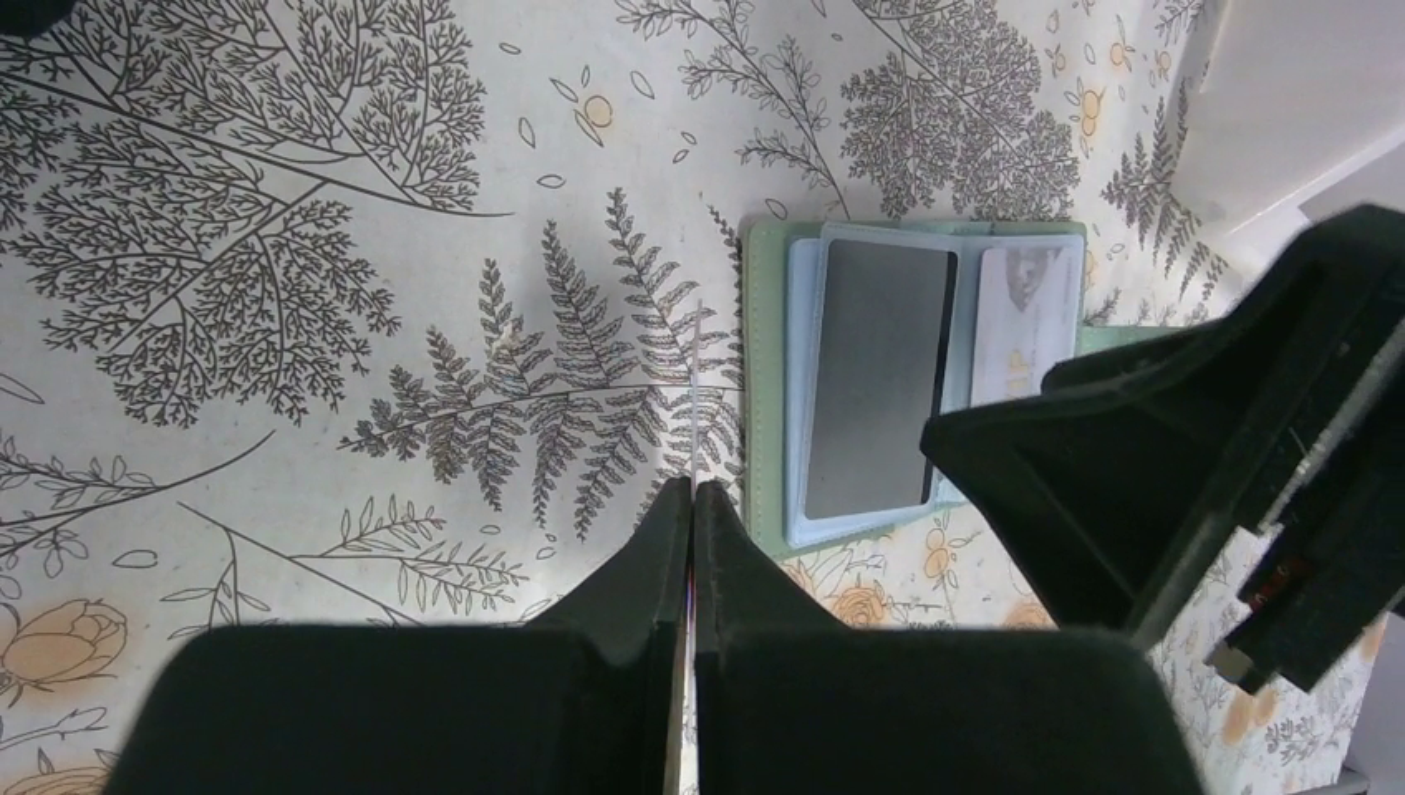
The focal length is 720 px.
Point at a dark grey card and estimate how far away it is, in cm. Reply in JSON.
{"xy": [885, 322], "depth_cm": 22.0}
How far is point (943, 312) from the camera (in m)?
0.23
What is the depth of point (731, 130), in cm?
19.4
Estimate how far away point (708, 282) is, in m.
0.20
